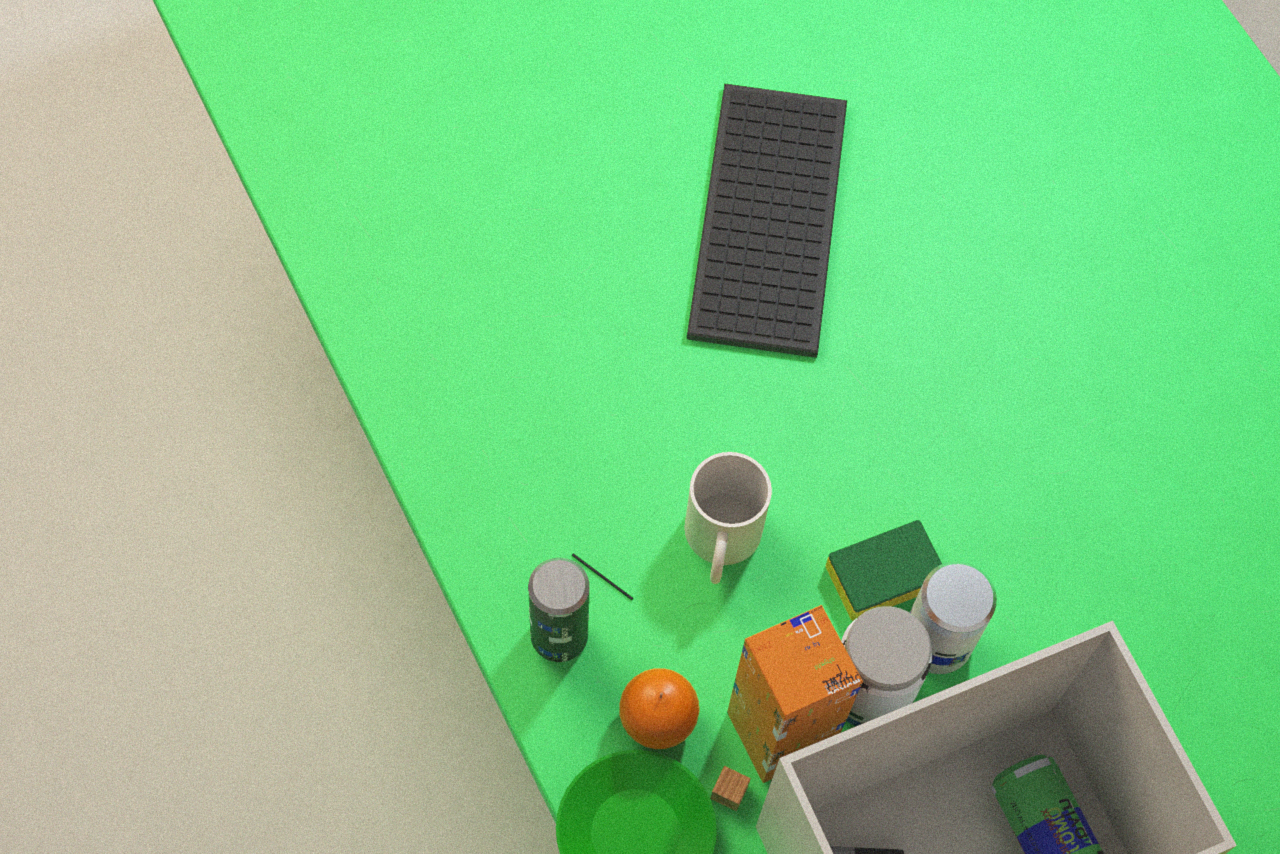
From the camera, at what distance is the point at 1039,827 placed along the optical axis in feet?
5.67

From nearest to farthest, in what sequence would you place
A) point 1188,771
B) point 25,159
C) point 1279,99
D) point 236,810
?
point 1188,771, point 1279,99, point 236,810, point 25,159

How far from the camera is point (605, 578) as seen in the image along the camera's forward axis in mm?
1871

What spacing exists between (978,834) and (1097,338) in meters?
0.52

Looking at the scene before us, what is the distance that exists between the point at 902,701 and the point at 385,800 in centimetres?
89.5

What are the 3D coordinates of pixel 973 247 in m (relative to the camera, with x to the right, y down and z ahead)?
(0.339, -0.182, 2.041)

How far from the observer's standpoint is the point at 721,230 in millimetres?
2020

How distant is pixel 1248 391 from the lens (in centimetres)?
198.1

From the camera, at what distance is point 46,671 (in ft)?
8.16

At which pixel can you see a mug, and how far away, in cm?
[727, 501], 190.8 cm

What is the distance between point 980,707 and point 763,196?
0.61 meters

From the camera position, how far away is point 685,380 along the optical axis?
1966 mm

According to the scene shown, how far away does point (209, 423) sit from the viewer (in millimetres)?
2638

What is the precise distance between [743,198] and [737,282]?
98 millimetres

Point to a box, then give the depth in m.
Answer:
(791, 689), 1.623 m

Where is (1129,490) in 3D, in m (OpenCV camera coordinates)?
(0.470, 0.061, 1.931)

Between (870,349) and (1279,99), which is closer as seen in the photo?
(870,349)

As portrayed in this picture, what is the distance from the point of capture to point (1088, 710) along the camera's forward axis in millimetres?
1743

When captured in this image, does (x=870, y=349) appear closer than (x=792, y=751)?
No
